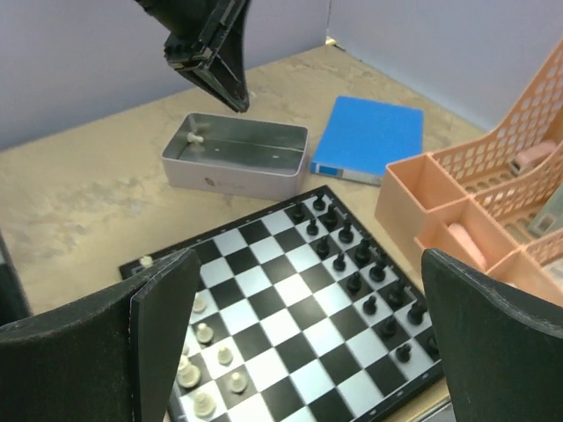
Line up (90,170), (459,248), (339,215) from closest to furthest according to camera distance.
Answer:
(459,248) < (339,215) < (90,170)

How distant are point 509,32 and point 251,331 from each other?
1.913ft

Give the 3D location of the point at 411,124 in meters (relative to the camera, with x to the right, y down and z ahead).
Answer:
(0.224, -0.150, 0.645)

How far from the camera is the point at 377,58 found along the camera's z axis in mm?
804

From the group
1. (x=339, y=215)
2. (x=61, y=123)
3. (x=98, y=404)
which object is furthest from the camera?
(x=61, y=123)

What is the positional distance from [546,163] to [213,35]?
407 mm

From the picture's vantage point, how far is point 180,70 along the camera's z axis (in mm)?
420

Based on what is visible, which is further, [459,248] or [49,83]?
[49,83]

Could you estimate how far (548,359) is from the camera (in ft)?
0.21

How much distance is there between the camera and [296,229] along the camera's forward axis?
478 millimetres

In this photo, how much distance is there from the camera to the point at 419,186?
0.49m

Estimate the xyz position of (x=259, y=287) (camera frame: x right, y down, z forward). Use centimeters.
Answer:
(-2.3, 8.5, 42.2)

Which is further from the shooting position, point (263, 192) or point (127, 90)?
point (127, 90)

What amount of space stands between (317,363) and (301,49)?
2.391ft

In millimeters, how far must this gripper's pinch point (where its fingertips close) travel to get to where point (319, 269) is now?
294

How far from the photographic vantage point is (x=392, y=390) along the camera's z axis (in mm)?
345

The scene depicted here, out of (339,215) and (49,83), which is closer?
(339,215)

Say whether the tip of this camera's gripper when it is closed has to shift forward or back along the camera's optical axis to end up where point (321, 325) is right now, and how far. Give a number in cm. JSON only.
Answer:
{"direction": "forward", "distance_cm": 24.2}

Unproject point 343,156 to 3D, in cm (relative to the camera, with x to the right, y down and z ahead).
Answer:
(9.4, -8.2, 57.2)

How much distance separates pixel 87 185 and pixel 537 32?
2.259 feet

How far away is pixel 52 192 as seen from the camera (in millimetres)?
551

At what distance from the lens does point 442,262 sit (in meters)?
0.12

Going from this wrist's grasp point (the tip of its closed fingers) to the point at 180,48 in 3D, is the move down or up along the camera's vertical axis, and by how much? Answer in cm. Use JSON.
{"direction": "up", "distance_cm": 18.5}

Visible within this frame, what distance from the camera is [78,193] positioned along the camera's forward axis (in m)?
0.55

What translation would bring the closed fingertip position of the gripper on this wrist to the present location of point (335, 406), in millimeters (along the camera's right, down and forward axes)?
(38, 159, 189)

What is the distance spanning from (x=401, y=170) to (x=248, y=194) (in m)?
0.21

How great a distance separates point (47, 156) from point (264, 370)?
47.2 cm
